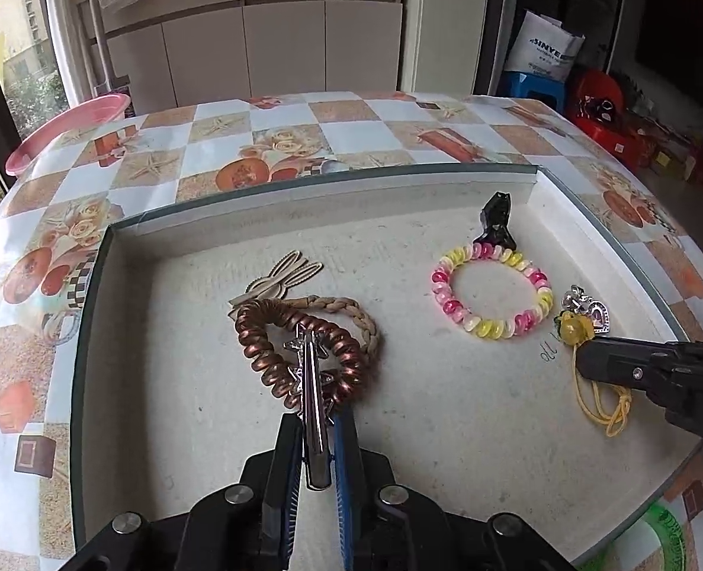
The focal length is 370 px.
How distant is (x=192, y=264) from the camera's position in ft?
0.630

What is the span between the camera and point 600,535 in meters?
0.104

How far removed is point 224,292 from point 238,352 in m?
0.038

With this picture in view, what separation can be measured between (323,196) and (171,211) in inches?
3.36

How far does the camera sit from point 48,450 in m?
0.111

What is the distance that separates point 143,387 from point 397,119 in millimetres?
331

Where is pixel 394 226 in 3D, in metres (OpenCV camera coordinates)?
(0.026, -0.036, 0.220)

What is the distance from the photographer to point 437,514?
0.068 metres

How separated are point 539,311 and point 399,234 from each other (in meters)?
0.091

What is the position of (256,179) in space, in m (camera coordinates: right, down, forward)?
(-0.069, -0.080, 0.258)

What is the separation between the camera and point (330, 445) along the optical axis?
12.7 cm

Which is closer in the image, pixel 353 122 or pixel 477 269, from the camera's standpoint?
pixel 477 269

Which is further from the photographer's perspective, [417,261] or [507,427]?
[417,261]

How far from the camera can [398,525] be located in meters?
0.068

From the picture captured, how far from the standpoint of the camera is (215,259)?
0.640 feet

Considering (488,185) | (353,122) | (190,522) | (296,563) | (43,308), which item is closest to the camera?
(190,522)

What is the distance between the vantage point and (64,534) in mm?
89

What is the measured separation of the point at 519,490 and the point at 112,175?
1.179 ft

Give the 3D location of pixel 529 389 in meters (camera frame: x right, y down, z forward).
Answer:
(0.083, 0.045, 0.150)

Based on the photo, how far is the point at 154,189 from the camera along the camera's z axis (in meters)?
0.250

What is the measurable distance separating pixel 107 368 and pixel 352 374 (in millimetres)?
106

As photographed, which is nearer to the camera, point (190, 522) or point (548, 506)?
point (190, 522)

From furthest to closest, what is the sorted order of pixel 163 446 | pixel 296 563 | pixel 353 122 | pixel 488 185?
pixel 353 122 → pixel 488 185 → pixel 163 446 → pixel 296 563
